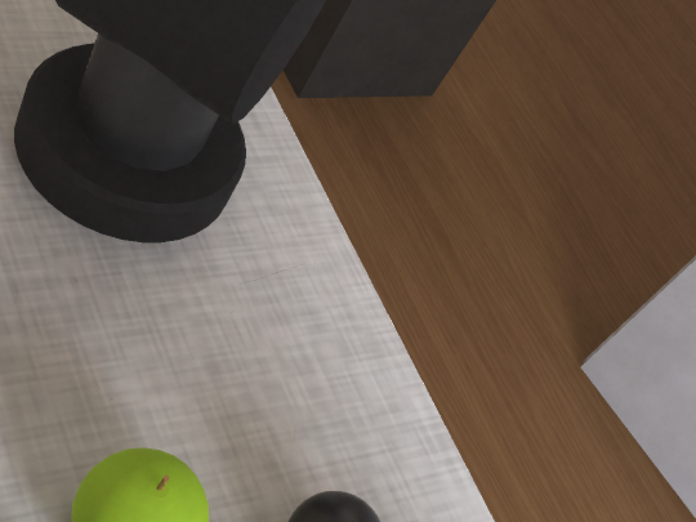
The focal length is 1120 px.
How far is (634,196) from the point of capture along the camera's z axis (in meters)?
2.059

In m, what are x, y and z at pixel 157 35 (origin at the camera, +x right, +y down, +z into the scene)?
(-0.094, -0.112, 0.551)

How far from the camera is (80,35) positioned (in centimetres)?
73.3

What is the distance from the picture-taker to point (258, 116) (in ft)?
2.492

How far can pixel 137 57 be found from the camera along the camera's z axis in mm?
580

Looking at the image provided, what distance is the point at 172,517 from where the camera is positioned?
48.6 centimetres

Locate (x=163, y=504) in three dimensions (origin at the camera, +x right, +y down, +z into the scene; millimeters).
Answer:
(-81, 107, 487)

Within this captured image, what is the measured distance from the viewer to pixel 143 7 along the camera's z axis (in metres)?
0.545

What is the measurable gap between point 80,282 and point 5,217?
5.7 centimetres

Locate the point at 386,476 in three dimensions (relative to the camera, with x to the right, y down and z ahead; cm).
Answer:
(2.1, 11.9, 62.1)

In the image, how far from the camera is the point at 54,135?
0.621m

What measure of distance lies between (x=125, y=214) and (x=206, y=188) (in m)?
0.052

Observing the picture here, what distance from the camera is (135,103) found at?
60.0 cm

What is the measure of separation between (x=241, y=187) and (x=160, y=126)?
109 mm

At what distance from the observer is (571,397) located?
1667mm
